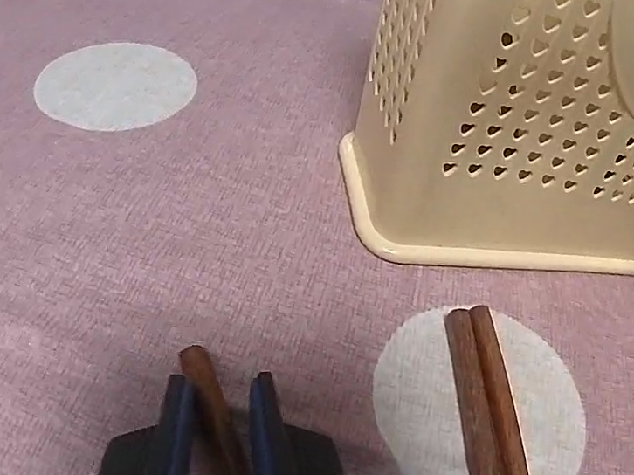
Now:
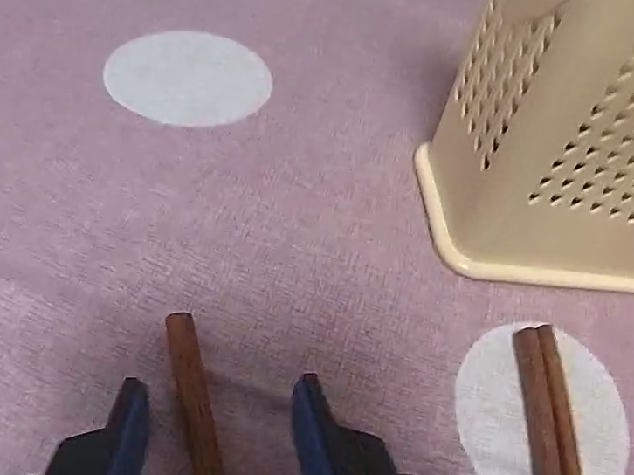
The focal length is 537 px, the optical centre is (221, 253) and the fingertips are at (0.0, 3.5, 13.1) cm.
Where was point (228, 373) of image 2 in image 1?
[127, 362]
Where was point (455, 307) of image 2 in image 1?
[377, 292]
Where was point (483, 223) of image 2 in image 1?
[399, 200]
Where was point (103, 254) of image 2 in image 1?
[16, 254]
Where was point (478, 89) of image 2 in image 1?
[385, 63]
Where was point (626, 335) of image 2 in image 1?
[580, 316]
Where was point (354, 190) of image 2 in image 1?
[272, 181]
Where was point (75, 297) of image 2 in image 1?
out of view
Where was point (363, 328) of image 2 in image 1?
[272, 315]
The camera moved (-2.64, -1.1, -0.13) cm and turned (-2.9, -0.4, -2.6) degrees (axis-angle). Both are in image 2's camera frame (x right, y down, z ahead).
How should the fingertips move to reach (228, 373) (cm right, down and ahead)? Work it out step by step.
Same point in image 1: (127, 362)
Lens distortion: small
Corrected for the turn = (127, 362) rotated by (2.9, 0.4, 2.6) degrees = (127, 330)
Parallax in x = 127 − 228 = -101 px
Pixels from centre = 127 − 221 = -94 px
Depth = (focal length × move right − pixels from centre × move ahead) ÷ parallax = (537 × (-2.64) − (-94) × (-0.13)) ÷ (-101) = (-1417.68 − 12.22) ÷ (-101) = -1429.9 ÷ (-101) = 14.2 cm
Right of the camera = (x − centre x) × depth ÷ focal length = (228 − 221) × 14.2 ÷ 537 = 0.2 cm
Down from the camera = (y − centre y) × depth ÷ focal length = (373 − 253) × 14.2 ÷ 537 = 3.2 cm
From the fingertips = (right, down, depth) − fingertips = (0.2, 3.2, 14.2) − (0.0, 3.5, 13.1) = (0.2, -0.3, 1.1) cm
Between the fingers? maybe
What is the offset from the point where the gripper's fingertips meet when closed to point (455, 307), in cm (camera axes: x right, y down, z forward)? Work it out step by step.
Same point in image 1: (377, 292)
Lens distortion: too large to triangulate
Depth ≈ 15.6 cm
Right of the camera ≈ 7.3 cm
Down from the camera ≈ 1.7 cm
From the fingertips = (right, down, depth) − fingertips = (7.3, 1.7, 15.6) − (0.0, 3.5, 13.1) = (7.3, -1.8, 2.5) cm
Between the fingers? no
